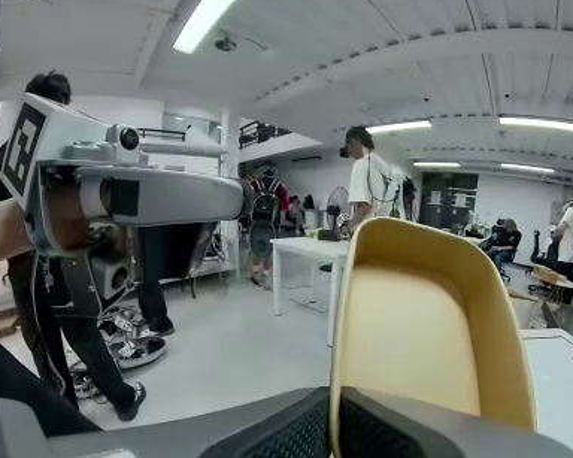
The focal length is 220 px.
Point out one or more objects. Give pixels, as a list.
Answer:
- container (427, 320)

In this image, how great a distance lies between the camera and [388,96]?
3166 mm

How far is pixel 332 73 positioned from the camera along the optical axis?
272.7cm

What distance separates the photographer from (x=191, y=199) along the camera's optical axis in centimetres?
13.3

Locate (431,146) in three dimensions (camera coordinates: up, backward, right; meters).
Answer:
(2.231, -4.920, 3.514)

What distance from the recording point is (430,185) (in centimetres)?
562.0

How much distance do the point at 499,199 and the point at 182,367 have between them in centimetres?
734.7

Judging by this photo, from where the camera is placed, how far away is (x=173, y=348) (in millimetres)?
1658

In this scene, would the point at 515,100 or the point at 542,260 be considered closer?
the point at 515,100

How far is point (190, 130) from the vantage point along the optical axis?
26.525 feet

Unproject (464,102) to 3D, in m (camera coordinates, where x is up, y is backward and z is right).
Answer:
(2.079, -2.634, 2.526)

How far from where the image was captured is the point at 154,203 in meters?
0.127

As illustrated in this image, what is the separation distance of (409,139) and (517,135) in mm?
2358

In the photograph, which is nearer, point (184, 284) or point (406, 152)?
point (184, 284)

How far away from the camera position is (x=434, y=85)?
2532 mm

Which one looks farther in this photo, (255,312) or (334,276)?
(255,312)

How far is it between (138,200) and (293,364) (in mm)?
1629

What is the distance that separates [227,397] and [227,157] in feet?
11.089
